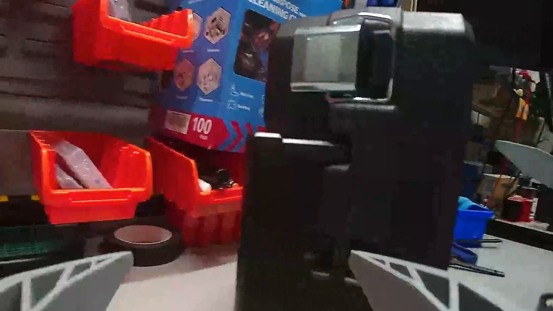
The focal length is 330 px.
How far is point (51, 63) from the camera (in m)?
0.420
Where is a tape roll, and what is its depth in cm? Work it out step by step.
Pixel: (153, 244)
Endpoints: (102, 243), (184, 247)
Apparent span = √((184 - 102)² + (247 - 243)²) = 82 px
Real span ≈ 10.8 cm
Depth = focal length · real span / apparent span = 330 · 10.8 / 82 = 43.5 cm
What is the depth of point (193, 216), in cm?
40.0
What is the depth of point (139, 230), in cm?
49.0
